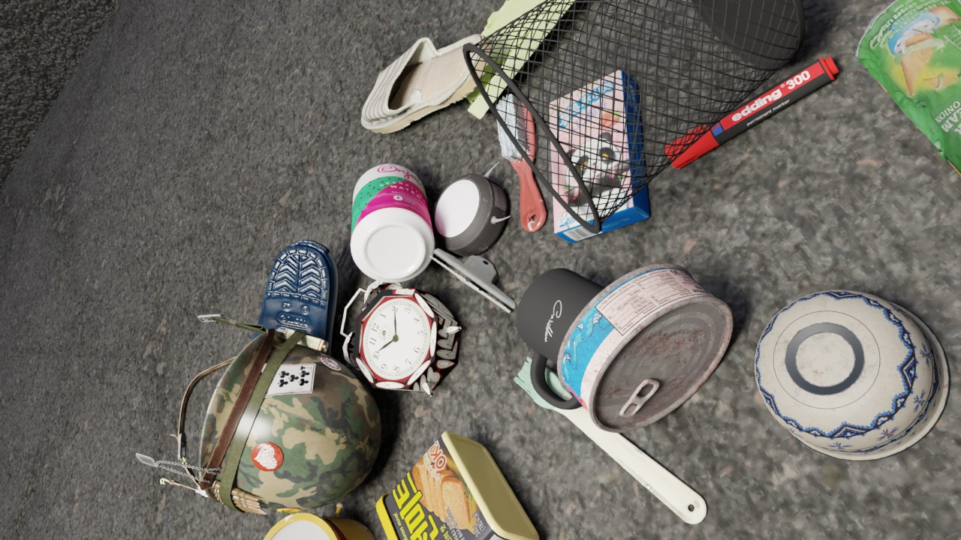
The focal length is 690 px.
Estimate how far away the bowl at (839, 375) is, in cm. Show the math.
Opposite edges: (754, 375), (949, 375)
Physical size: about 12.9 cm
Apparent size = 949 - 754 = 195 px
Distance from the camera = focal length * physical size / apparent size = 690 * 12.9 / 195 = 45.6 cm
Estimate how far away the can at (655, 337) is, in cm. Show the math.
Opposite edges: (594, 422), (718, 298)
Physical size: about 13.2 cm
Apparent size = sqrt((718 - 594)^2 + (422 - 298)^2) = 175 px
Distance from the camera = focal length * physical size / apparent size = 690 * 13.2 / 175 = 52.0 cm
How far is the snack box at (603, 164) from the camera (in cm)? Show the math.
Opposite edges: (589, 84), (603, 233)
Physical size: about 14.5 cm
Apparent size = sqrt((603 - 589)^2 + (233 - 84)^2) = 150 px
Distance from the camera = focal length * physical size / apparent size = 690 * 14.5 / 150 = 66.7 cm
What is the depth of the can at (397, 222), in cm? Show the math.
Opposite edges: (392, 163), (392, 282)
Physical size: about 13.6 cm
Apparent size = 282 - 163 = 119 px
Distance from the camera = focal length * physical size / apparent size = 690 * 13.6 / 119 = 78.9 cm
